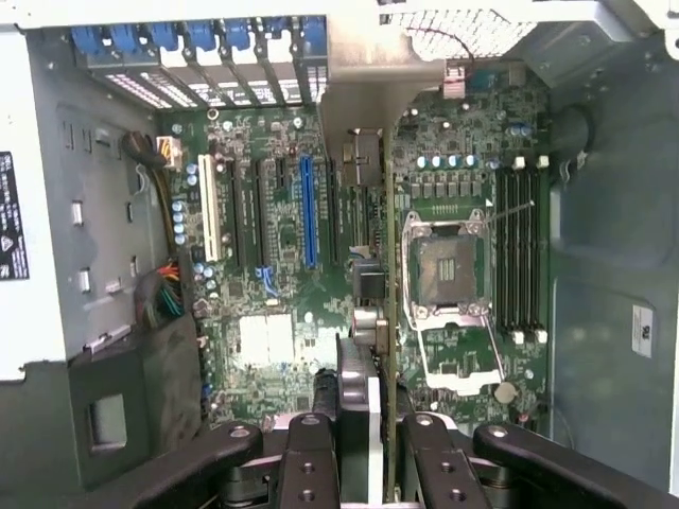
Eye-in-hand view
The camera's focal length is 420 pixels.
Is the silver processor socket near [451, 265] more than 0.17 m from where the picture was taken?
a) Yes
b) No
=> a)
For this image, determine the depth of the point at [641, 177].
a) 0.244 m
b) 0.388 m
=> a)
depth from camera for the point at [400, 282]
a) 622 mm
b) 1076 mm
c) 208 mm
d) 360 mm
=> d)
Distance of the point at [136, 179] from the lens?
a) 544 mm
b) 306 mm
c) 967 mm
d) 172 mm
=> b)
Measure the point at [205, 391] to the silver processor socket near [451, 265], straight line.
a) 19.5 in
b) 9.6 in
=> b)
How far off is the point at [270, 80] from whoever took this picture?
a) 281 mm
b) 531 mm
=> a)
